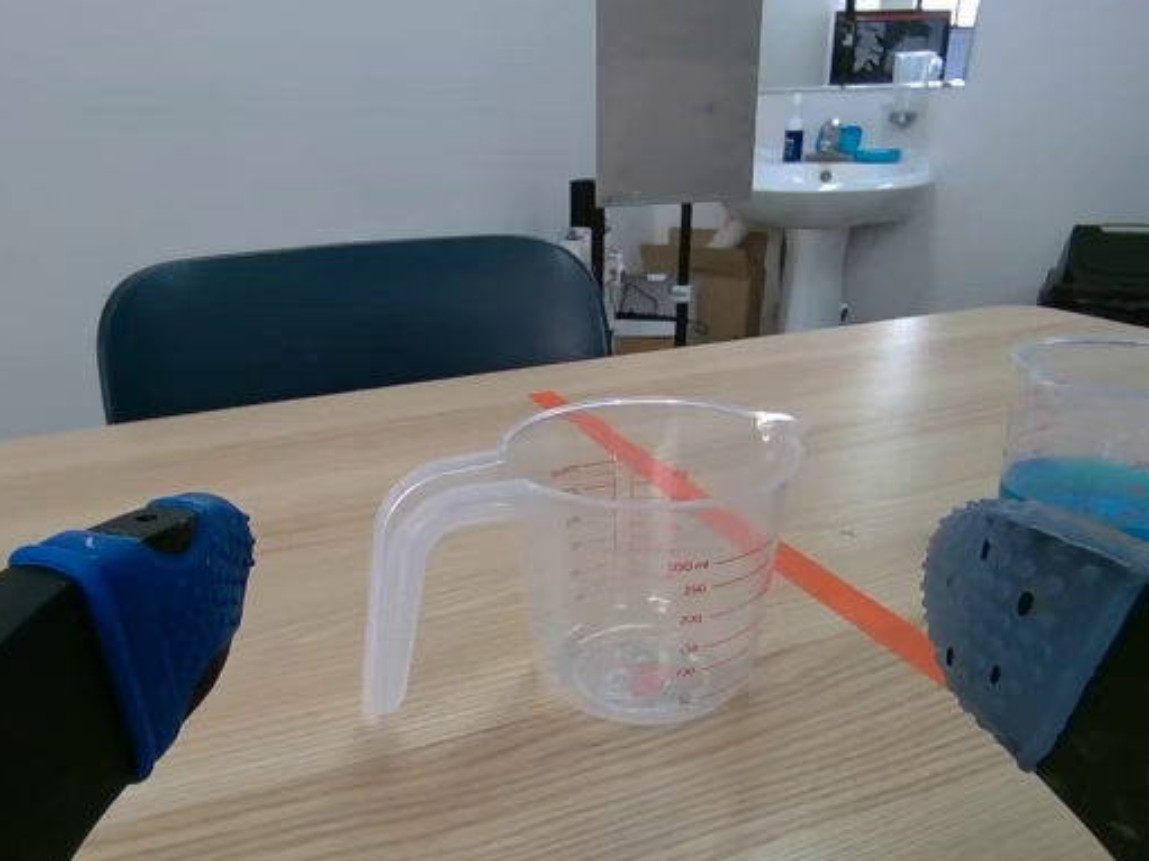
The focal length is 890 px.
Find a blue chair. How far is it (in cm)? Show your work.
Position in the image: (340, 322)
Edges: (97, 349), (598, 280)
Apparent span = sqrt((598 - 97)^2 + (349 - 280)^2) = 506 px
True span: about 39.8 cm
Depth = focal length * true span / apparent span = 890 * 39.8 / 506 = 70.0 cm
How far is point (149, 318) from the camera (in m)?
0.648
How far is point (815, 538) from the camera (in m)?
0.412
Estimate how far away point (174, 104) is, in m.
1.221
